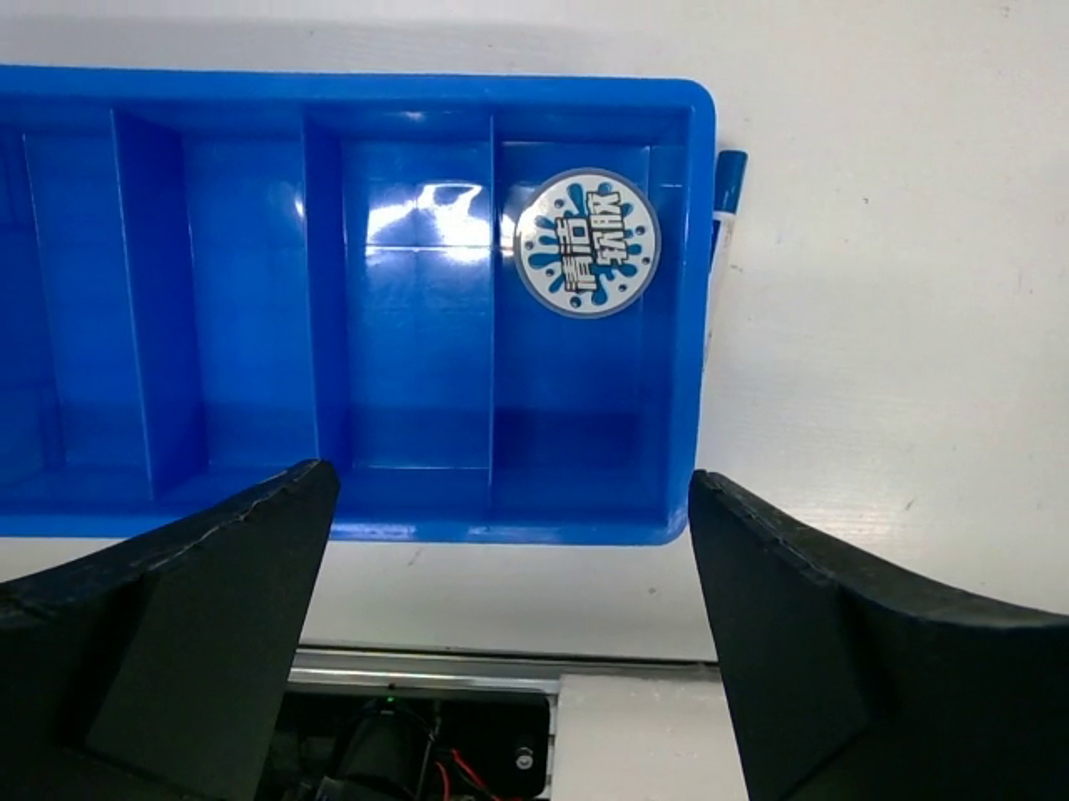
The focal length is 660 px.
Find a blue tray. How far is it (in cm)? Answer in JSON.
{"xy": [258, 271], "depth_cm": 34.9}
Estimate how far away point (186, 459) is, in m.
0.34
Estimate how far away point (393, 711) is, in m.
0.39
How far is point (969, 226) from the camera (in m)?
0.35
